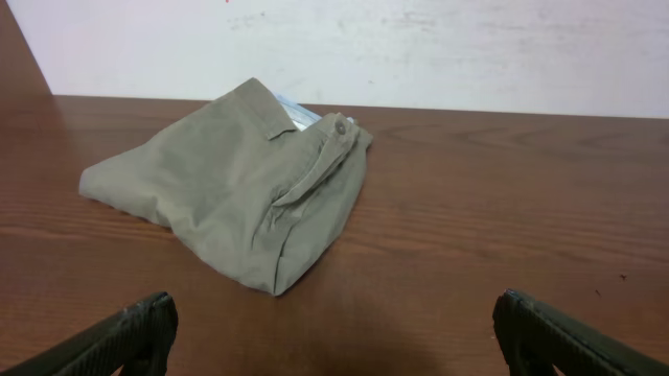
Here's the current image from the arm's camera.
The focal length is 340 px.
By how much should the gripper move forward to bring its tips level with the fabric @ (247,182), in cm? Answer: 25.6cm
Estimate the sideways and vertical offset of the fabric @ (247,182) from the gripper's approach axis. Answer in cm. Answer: Left by 9.6cm, down by 8.1cm
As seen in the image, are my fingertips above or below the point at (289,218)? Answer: Below
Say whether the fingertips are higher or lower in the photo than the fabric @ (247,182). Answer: Lower
